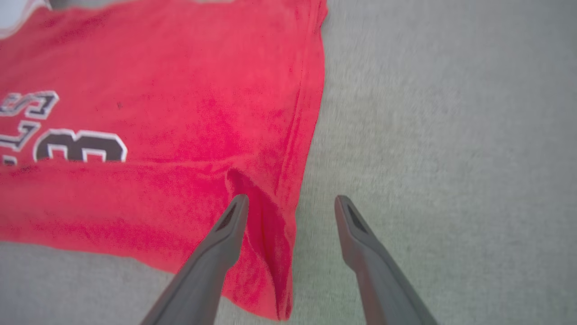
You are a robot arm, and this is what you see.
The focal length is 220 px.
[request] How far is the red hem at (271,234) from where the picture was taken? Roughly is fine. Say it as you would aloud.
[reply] one hundred twenty-nine millimetres
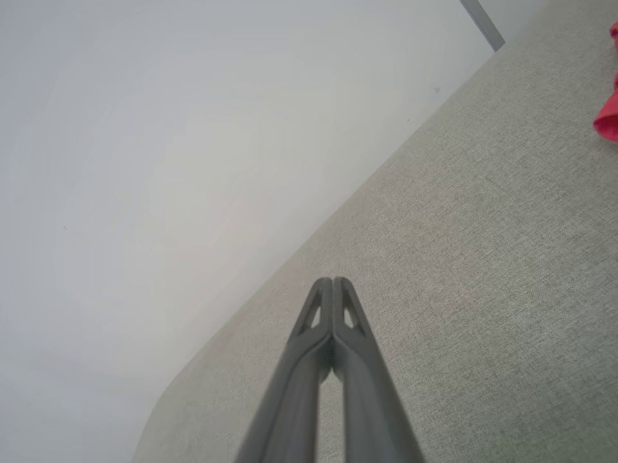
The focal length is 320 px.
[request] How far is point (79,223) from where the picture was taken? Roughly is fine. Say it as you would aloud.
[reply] five hundred sixty-seven millimetres
